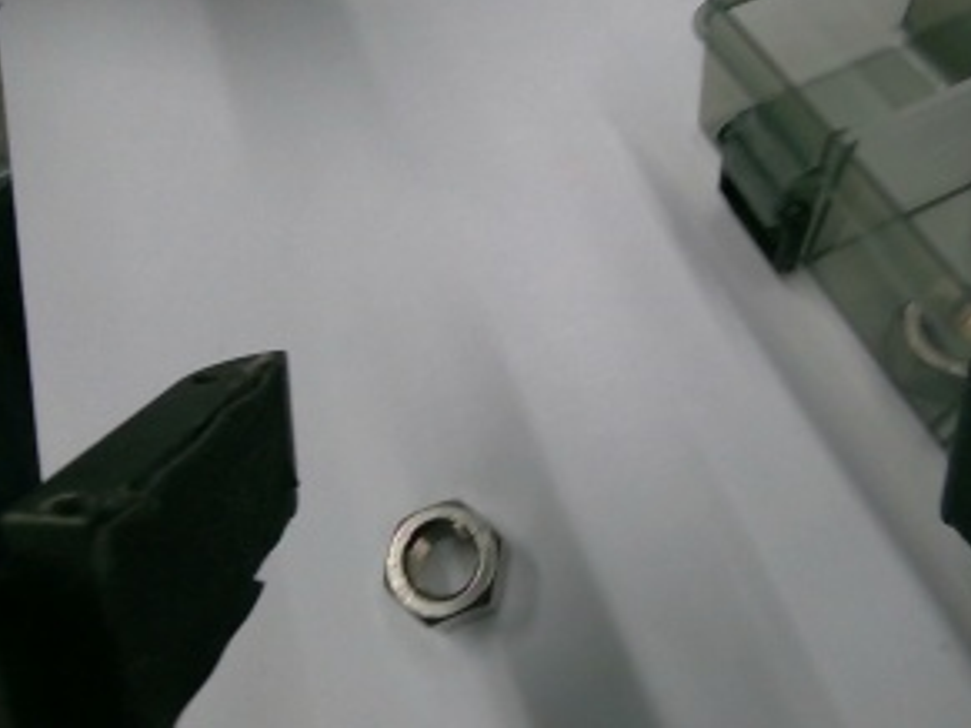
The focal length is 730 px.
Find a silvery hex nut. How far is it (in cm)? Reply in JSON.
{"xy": [442, 529], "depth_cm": 14.4}
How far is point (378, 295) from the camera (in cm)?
17.6
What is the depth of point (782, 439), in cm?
14.8
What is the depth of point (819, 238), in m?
0.148
